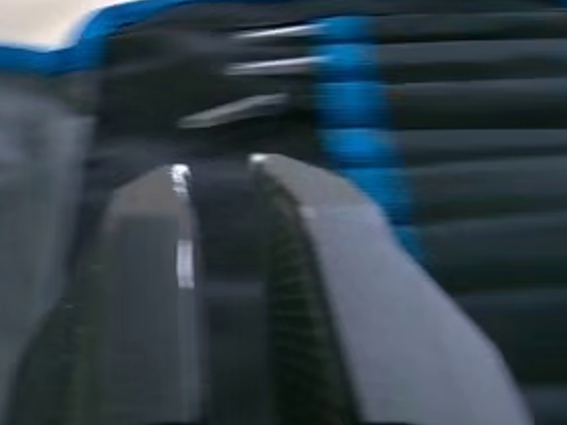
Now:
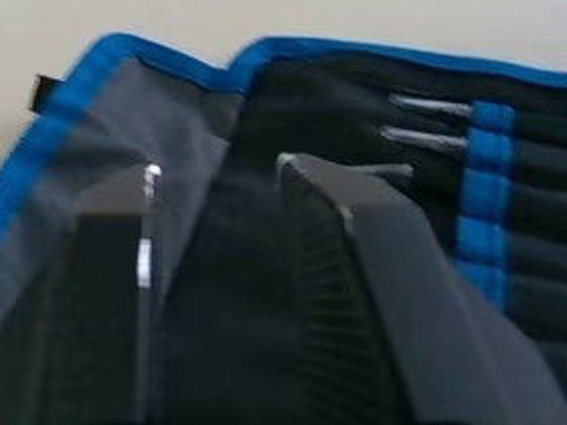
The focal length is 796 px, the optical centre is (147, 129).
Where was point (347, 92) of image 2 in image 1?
[194, 40]
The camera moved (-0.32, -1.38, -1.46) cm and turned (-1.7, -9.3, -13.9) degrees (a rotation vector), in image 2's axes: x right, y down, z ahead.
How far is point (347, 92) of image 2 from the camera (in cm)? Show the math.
In image 1: (194, 40)
Lens distortion: small
Without the rotation = (194, 40) rotated by (1.7, 9.3, 13.9) degrees = (349, 44)
Parallax in y = 44 − 92 = -48 px
Pixels from centre = 44 − 129 = -85 px
Depth = (focal length × move down − pixels from centre × move ahead) ÷ parallax = (796 × (-1.38) − (-85) × (-1.46)) ÷ (-48) = (-1098.48 − 124.1) ÷ (-48) = -1222.58 ÷ (-48) = 25.5 cm
